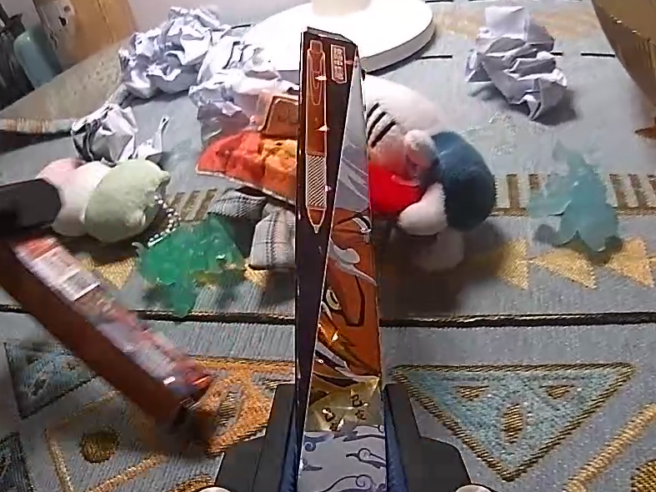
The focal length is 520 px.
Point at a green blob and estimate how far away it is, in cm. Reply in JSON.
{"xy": [187, 262], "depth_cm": 22.2}
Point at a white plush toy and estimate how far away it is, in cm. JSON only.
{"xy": [429, 187], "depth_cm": 18.8}
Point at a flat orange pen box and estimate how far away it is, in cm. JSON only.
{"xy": [333, 220], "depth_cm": 12.3}
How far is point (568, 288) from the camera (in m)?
0.19
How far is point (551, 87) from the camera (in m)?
0.26
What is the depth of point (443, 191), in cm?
18.6
